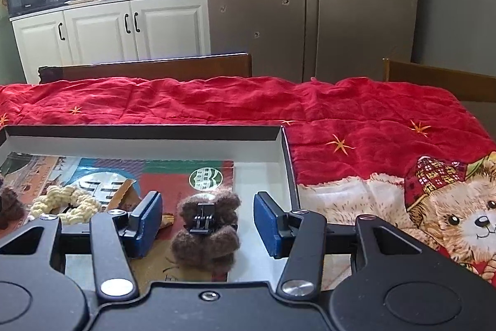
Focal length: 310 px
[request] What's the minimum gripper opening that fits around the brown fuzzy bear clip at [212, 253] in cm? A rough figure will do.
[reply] 4 cm.
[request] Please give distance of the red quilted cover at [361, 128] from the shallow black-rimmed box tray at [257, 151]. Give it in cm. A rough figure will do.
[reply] 14 cm.
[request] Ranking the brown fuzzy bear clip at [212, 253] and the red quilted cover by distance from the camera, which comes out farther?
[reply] The red quilted cover.
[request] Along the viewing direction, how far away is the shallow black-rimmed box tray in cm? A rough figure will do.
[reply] 29 cm.
